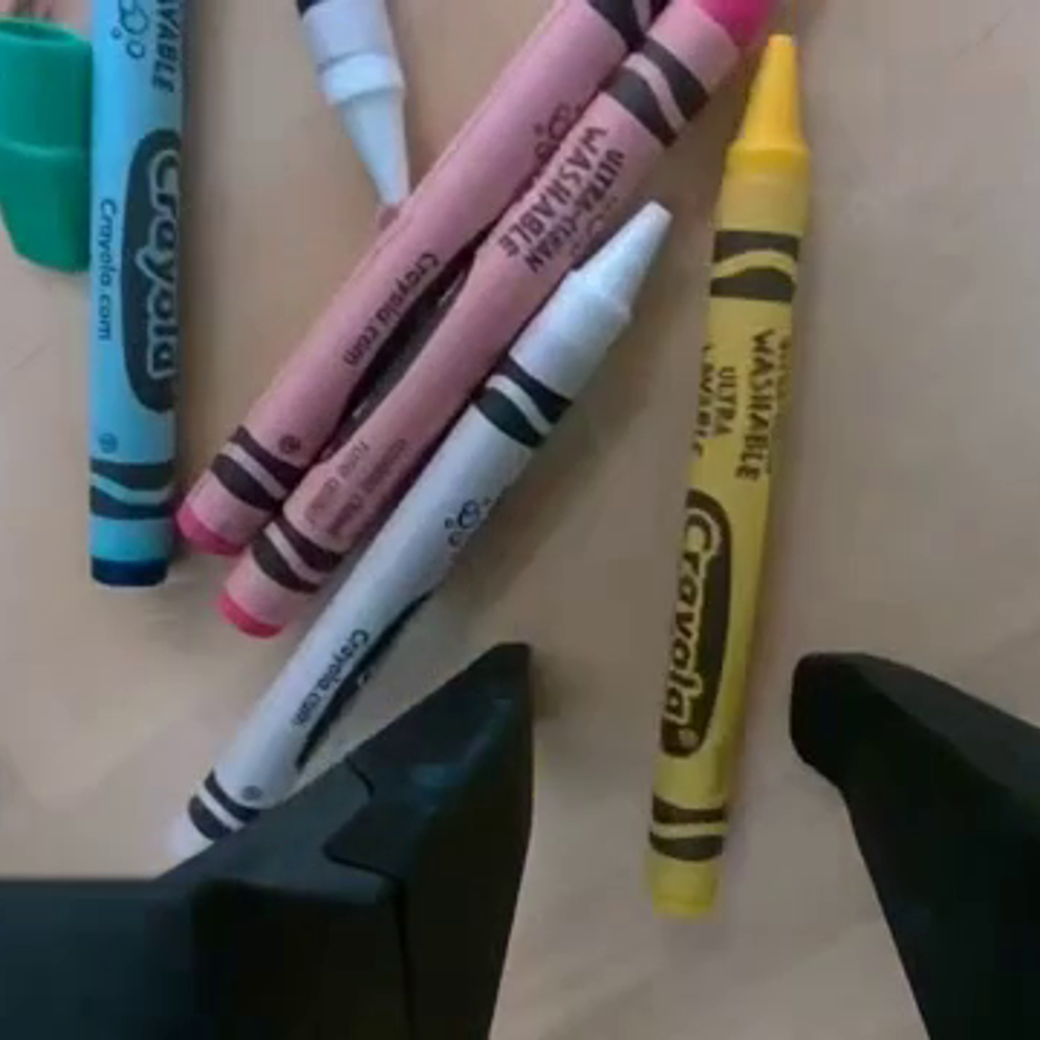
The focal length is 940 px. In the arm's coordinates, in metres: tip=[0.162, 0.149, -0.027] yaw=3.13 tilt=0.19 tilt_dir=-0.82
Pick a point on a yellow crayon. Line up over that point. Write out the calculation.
Yellow crayon: at (715, 495)
Spot straight below the gripper: (699, 690)
Gap right in the image ≈ 0.002 m
Gap up in the image ≈ 0.026 m
Image right, in the arm's axes = (cos(yaw), sin(yaw)) = (cos(3.13), sin(3.13)) = (-1.000, 0.012)
Image up, in the arm's axes = (-sin(yaw), cos(yaw)) = (-0.012, -1.000)
Move = gap right * image right + gap up * image up = 0.002 * (-1.000, 0.012) + 0.026 * (-0.012, -1.000) = (-0.002, -0.026) m
Goal = tip + move = (0.162, 0.149) + (-0.002, -0.026) = (0.160, 0.123) m
Length of the move = sqrt((-0.002)^2 + (-0.026)^2) = 0.026 m
Lined up to begin with (within 0.02 m)? 0.026 >= 0.02, so no
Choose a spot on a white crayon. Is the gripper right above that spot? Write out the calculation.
White crayon: at (431, 550)
Spot straight below the gripper: (699, 690)
Gap right in the image ≈ -0.025 m
Gap up in the image ≈ 0.020 m
Image right, in the arm's axes = (cos(yaw), sin(yaw)) = (cos(3.13), sin(3.13)) = (-1.000, 0.012)
Image up, in the arm's axes = (-sin(yaw), cos(yaw)) = (-0.012, -1.000)
Move = gap right * image right + gap up * image up = -0.025 * (-1.000, 0.012) + 0.020 * (-0.012, -1.000) = (0.025, -0.020) m
Goal = tip + move = (0.162, 0.149) + (0.025, -0.020) = (0.187, 0.129) m
Length of the move = sqrt(0.025^2 + (-0.020)^2) = 0.032 m
Lined up (within 0.02 m)? 0.032 >= 0.02, so no
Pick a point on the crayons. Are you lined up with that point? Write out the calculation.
Crayons: at (547, 377)
Spot straight below the gripper: (699, 690)
Gap right in the image ≈ -0.013 m
Gap up in the image ≈ 0.037 m
Image right, in the arm's axes = (cos(yaw), sin(yaw)) = (cos(3.13), sin(3.13)) = (-1.000, 0.012)
Image up, in the arm's axes = (-sin(yaw), cos(yaw)) = (-0.012, -1.000)
Move = gap right * image right + gap up * image up = -0.013 * (-1.000, 0.012) + 0.037 * (-0.012, -1.000) = (0.013, -0.037) m
Goal = tip + move = (0.162, 0.149) + (0.013, -0.037) = (0.175, 0.112) m
Length of the move = sqrt(0.013^2 + (-0.037)^2) = 0.039 m
Lined up (within 0.02 m)? 0.039 >= 0.02, so no
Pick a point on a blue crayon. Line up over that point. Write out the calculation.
Blue crayon: at (134, 290)
Spot straight below the gripper: (699, 690)
Gap right in the image ≈ -0.054 m
Gap up in the image ≈ 0.045 m
Image right, in the arm's axes = (cos(yaw), sin(yaw)) = (cos(3.13), sin(3.13)) = (-1.000, 0.012)
Image up, in the arm's axes = (-sin(yaw), cos(yaw)) = (-0.012, -1.000)
Move = gap right * image right + gap up * image up = -0.054 * (-1.000, 0.012) + 0.045 * (-0.012, -1.000) = (0.053, -0.046) m
Goal = tip + move = (0.162, 0.149) + (0.053, -0.046) = (0.215, 0.103) m
Length of the move = sqrt(0.053^2 + (-0.046)^2) = 0.070 m
Lined up to begin with (within 0.02 m)? 0.070 >= 0.02, so no
